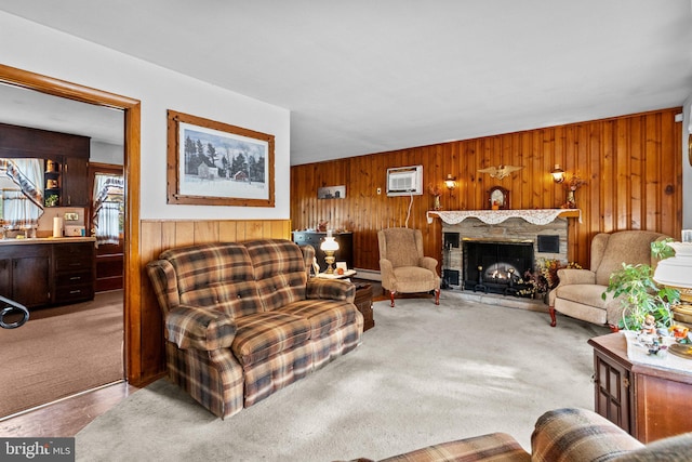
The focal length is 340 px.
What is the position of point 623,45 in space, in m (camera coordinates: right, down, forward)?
(2.04, -1.36, 2.49)

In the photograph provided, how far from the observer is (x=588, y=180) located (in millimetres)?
4480

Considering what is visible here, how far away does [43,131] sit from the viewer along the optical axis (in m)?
4.73

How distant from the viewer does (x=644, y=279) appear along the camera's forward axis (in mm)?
1970

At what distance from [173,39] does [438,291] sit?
4261mm

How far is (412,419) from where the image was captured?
205 centimetres

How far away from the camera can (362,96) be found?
3.56 meters

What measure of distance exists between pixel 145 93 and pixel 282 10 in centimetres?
140

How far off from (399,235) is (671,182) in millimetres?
3377

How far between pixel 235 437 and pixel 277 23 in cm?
252

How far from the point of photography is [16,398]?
7.45ft

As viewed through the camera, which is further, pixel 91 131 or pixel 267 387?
pixel 91 131

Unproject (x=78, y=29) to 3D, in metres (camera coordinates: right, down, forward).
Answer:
(-1.77, -1.33, 2.24)

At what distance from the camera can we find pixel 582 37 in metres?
2.38

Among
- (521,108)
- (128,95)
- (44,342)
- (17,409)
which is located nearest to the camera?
(17,409)

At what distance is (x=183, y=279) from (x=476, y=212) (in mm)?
4195

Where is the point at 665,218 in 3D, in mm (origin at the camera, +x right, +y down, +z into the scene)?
(3785, -154, 4004)

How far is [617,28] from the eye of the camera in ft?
7.45

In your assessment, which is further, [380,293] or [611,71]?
[380,293]

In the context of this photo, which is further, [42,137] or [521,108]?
[42,137]

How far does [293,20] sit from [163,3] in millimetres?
755

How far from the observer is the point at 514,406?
2.20 m

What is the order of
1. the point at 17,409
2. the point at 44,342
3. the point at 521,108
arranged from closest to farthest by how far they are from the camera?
the point at 17,409
the point at 44,342
the point at 521,108
